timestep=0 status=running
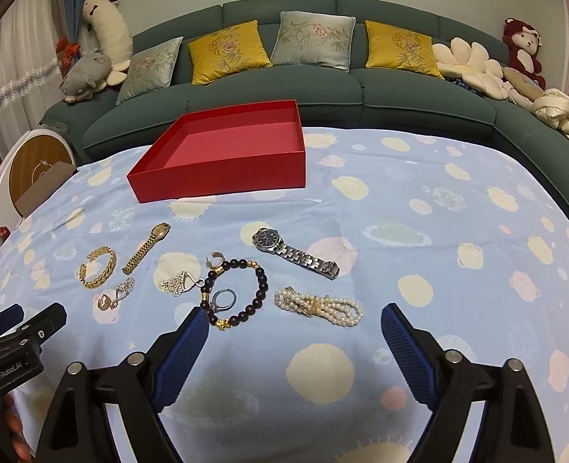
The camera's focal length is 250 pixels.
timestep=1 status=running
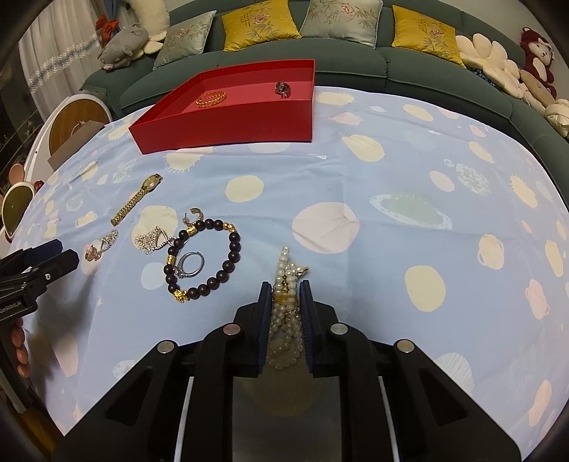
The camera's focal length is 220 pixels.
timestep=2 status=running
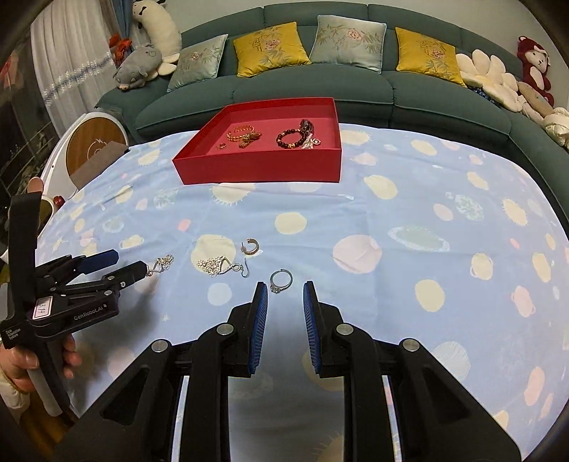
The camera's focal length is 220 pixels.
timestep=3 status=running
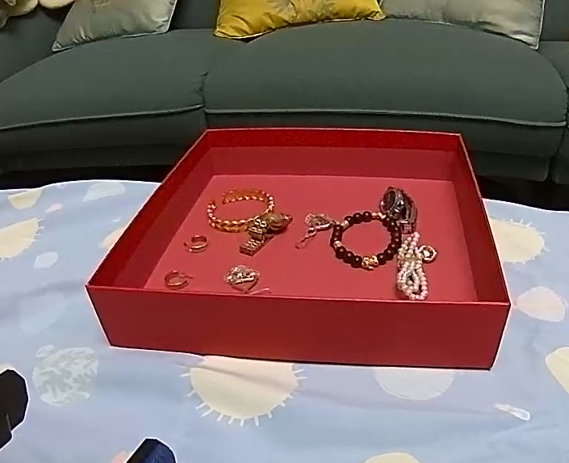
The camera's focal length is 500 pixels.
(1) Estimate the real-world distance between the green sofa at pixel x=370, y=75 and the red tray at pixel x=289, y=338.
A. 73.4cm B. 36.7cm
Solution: A
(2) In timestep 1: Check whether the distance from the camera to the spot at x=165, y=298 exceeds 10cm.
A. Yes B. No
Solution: A
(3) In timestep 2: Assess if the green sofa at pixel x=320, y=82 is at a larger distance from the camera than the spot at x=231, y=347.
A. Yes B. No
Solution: A
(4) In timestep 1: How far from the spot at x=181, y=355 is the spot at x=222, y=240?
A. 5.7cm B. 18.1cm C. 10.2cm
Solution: C
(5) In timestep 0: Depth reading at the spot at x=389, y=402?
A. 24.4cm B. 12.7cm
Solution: B
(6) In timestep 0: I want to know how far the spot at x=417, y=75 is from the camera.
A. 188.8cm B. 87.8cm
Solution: B
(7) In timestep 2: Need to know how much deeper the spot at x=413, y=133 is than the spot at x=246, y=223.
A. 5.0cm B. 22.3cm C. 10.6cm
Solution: C
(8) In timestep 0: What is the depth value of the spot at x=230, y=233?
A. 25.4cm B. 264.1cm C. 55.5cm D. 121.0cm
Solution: A
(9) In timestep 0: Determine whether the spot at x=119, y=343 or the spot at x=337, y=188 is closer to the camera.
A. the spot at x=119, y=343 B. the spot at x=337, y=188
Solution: A
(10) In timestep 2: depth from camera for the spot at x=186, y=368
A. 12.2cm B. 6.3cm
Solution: B
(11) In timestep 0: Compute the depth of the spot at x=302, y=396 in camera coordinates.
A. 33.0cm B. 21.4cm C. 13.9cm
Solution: C
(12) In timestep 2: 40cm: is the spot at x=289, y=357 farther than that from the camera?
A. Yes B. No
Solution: B
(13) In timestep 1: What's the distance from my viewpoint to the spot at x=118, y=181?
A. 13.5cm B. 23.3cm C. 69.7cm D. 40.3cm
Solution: B
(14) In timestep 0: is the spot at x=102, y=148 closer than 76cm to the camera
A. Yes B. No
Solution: B
